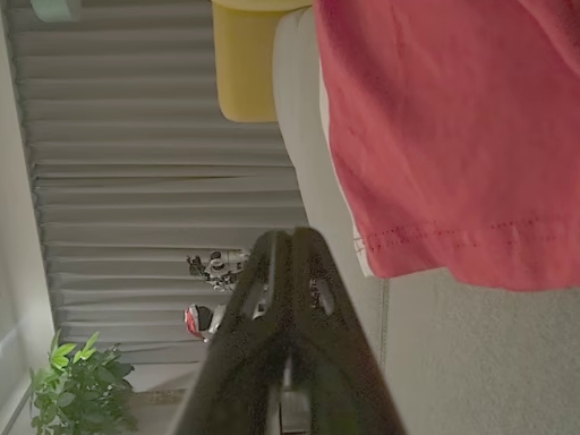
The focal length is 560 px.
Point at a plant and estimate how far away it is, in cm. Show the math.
Position in the image: (80, 385)
Edge pixels: (35, 429), (121, 362)
Size in pixels = √((121 − 35)² + (429 − 362)²) = 109 px
Real size ≈ 70.8 cm
Depth = focal length × real size ÷ size in pixels = 560 × 70.8 ÷ 109 = 363.7 cm
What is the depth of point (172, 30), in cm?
377.4
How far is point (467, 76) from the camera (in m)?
0.154
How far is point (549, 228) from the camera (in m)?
0.142
